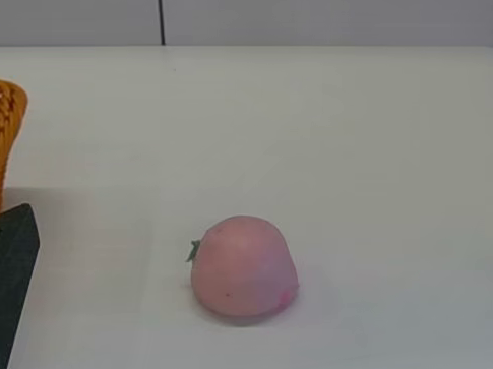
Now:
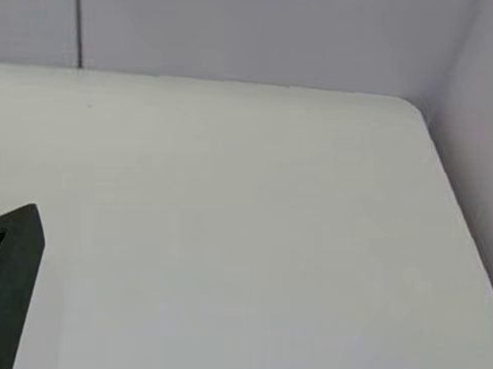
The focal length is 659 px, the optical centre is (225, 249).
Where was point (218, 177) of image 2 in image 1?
[306, 119]
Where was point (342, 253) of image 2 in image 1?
[447, 175]
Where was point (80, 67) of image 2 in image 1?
[165, 44]
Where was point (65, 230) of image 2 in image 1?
[152, 167]
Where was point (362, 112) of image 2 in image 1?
[455, 62]
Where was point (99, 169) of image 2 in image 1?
[184, 119]
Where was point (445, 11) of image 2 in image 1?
out of view
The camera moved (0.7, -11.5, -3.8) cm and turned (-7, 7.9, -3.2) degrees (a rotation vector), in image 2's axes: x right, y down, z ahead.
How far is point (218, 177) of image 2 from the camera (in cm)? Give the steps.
In image 1: (306, 119)
Lens distortion: small
Without the rotation = (306, 119) rotated by (7, -7.9, 3.2) degrees = (225, 37)
Shift in y = 37 − 177 = -140 px
Pixels from centre = 37 − 249 = -212 px
Depth = (focal length × move down − pixels from centre × move ahead) ÷ shift = (659 × (-11.5) − (-212) × (-3.8)) ÷ (-140) = (-7578.5 − 805.6) ÷ (-140) = -8384.1 ÷ (-140) = 59.9 cm
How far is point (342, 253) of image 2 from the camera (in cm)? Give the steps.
In image 1: (447, 175)
Lens distortion: small
Without the rotation = (447, 175) rotated by (7, -7.9, 3.2) degrees = (359, 106)
Shift in y = 106 − 253 = -147 px
Pixels from centre = 106 − 249 = -143 px
Depth = (focal length × move down − pixels from centre × move ahead) ÷ shift = (659 × (-11.5) − (-143) × (-3.8)) ÷ (-147) = (-7578.5 − 543.4) ÷ (-147) = -8121.9 ÷ (-147) = 55.3 cm
